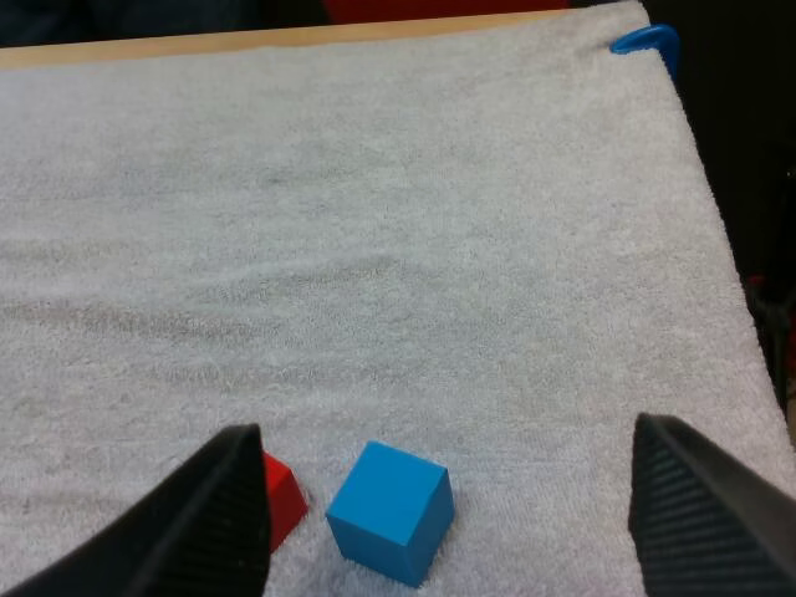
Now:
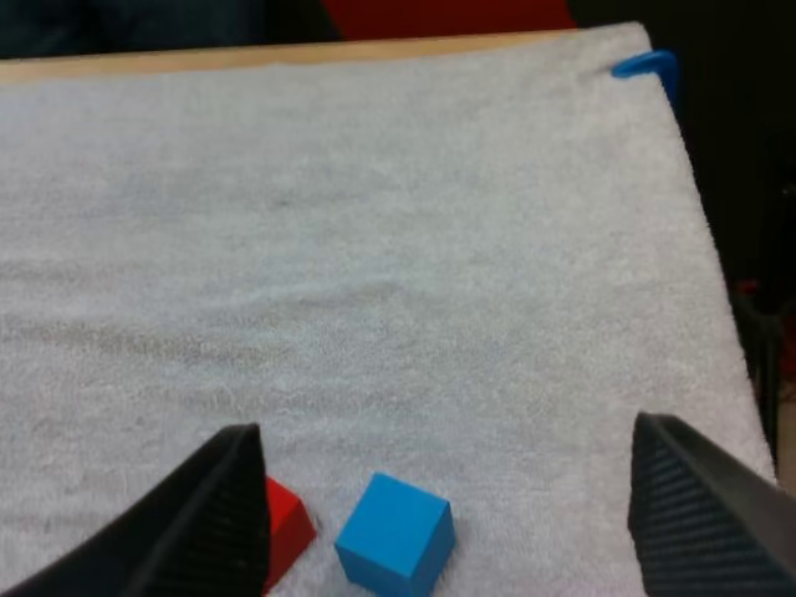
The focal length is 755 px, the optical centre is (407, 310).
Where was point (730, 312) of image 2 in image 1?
[738, 280]
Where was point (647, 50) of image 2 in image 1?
[646, 25]
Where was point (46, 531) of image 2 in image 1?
[25, 511]
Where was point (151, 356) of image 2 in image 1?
[137, 333]
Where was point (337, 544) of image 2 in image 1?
[329, 514]
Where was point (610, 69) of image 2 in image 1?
[608, 44]
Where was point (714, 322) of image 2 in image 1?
[722, 290]
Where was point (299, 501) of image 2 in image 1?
[289, 473]
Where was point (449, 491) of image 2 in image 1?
[448, 463]
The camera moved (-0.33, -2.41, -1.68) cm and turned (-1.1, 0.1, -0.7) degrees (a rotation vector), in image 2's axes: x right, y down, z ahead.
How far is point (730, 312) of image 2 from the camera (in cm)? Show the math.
Same point in image 1: (738, 280)
Lens distortion: small
Without the rotation = (738, 280) rotated by (1.1, -0.1, 0.7) degrees = (737, 270)
Parallax in y = 270 - 312 = -42 px
Pixels from centre = 270 - 310 = -40 px
Depth = (focal length × move down - pixels from centre × move ahead) / parallax = (755 × (-2.41) - (-40) × (-1.68)) / (-42) = (-1819.55 - 67.2) / (-42) = -1886.75 / (-42) = 44.9 cm
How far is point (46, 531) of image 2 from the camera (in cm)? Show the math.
Same point in image 1: (25, 511)
Lens distortion: small
Without the rotation = (25, 511) rotated by (1.1, -0.1, 0.7) degrees = (23, 491)
Parallax in y = 491 - 531 = -40 px
Pixels from centre = 491 - 310 = 181 px
Depth = (focal length × move down - pixels from centre × move ahead) / parallax = (755 × (-2.41) - 181 × (-1.68)) / (-40) = (-1819.55 - (-304.08)) / (-40) = -1515.47 / (-40) = 37.9 cm
